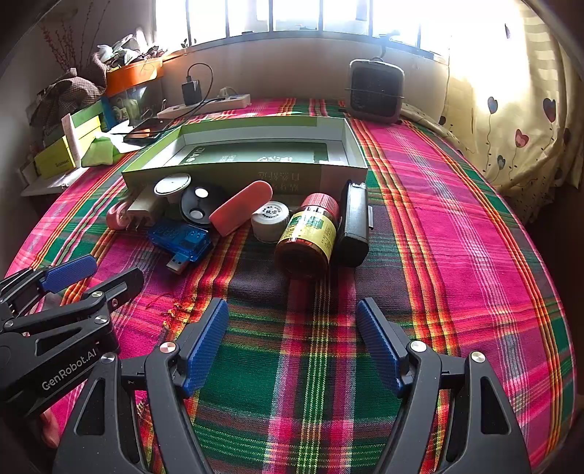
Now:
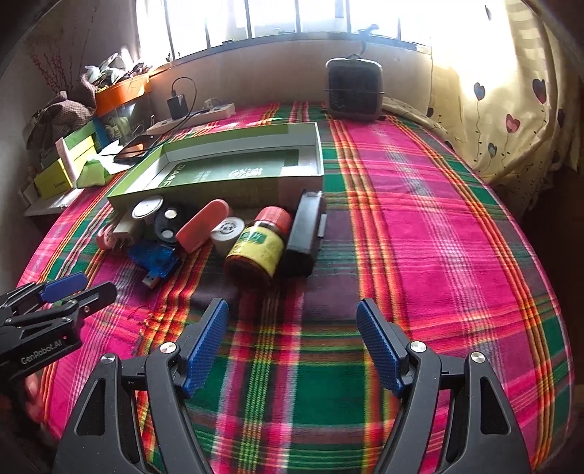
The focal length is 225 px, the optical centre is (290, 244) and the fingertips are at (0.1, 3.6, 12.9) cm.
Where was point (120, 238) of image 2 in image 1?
[136, 217]
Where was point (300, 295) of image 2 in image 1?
[351, 285]
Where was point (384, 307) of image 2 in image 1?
[428, 299]
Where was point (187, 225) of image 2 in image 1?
[224, 205]
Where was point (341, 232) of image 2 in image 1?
[380, 225]
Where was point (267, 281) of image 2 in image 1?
[325, 268]
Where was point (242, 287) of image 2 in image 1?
[294, 275]
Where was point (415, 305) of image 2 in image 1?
[453, 298]
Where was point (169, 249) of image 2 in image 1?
[200, 231]
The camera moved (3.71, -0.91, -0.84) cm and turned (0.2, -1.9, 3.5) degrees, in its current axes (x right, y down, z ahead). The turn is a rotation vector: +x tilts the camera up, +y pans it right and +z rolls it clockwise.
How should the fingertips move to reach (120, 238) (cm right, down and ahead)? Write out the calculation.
In image 1: (136, 217)
Lens distortion: too large to triangulate
Estimated depth ≈ 18.0 cm
Right of the camera ≈ -17.2 cm
Down from the camera ≈ -0.7 cm
From the fingertips = (right, down, depth) - fingertips = (-17.2, -0.7, 18.0) - (0.1, 3.6, 12.9) = (-17.3, -4.3, 5.1) cm
Between the fingers? no
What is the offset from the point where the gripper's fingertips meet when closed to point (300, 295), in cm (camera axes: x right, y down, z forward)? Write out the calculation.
In image 1: (351, 285)
Lens distortion: small
With the camera's turn undone = (351, 285) rotated by (-0.2, 1.9, -3.5) degrees = (362, 282)
Disparity in x = 362 - 300 = 62 px
Pixels from centre = 362 - 290 = 72 px
Depth = (focal length × move right - pixels from centre × move ahead) / disparity = (225 × 3.71 - 72 × (-0.84)) / 62 = (834.75 - (-60.48)) / 62 = 895.23 / 62 = 14.4 cm
Right of the camera = (x - centre x) × depth / focal length = (300 - 290) × 14.4 / 225 = 0.6 cm
Down from the camera = (y - centre y) × depth / focal length = (295 - 244) × 14.4 / 225 = 3.3 cm
From the fingertips = (right, down, depth) - fingertips = (0.6, 3.3, 14.4) - (0.1, 3.6, 12.9) = (0.5, -0.3, 1.5) cm
Between the fingers? no
